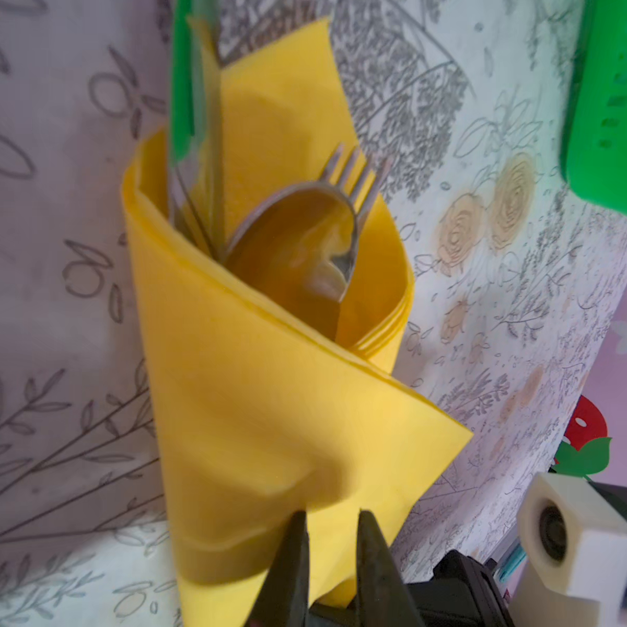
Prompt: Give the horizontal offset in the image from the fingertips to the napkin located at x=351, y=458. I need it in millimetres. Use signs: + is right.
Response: 5

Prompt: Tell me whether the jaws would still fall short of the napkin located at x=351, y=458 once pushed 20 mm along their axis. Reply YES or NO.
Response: NO

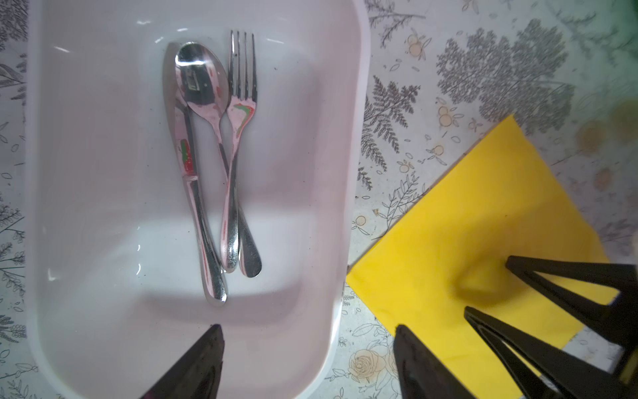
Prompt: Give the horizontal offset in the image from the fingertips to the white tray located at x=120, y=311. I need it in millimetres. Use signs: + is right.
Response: -135

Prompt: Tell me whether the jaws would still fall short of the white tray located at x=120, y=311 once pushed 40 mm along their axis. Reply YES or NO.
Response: YES

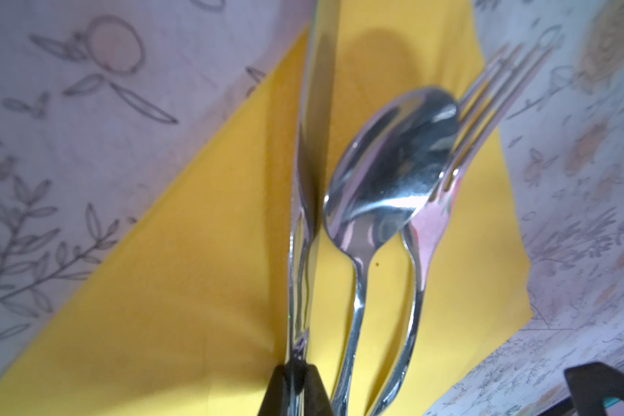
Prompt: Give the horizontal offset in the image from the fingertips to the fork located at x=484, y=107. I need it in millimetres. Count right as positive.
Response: 58

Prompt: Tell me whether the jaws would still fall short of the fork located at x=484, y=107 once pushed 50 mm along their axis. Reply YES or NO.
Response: NO

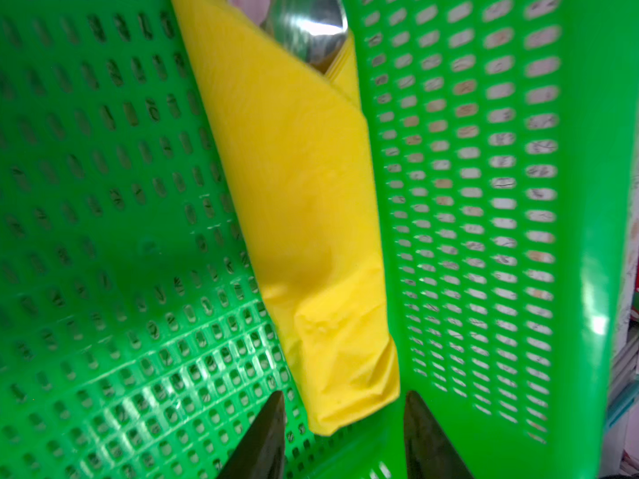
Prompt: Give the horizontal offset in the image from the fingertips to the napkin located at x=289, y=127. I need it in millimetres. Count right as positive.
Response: -20

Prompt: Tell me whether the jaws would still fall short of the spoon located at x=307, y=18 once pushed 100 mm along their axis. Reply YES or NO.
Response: NO

